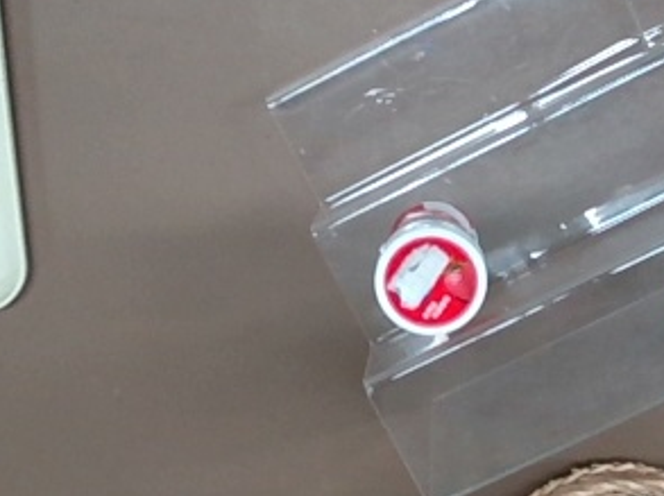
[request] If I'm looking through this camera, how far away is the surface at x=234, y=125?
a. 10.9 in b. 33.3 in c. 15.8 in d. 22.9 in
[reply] d
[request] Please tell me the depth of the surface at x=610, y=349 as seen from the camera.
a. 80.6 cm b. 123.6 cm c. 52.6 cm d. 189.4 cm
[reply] c
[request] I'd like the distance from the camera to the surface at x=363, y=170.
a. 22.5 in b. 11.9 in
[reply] a
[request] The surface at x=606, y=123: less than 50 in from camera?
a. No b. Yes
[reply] b
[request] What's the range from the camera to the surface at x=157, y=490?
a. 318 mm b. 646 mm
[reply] b
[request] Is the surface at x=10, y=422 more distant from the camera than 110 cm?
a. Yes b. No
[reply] b
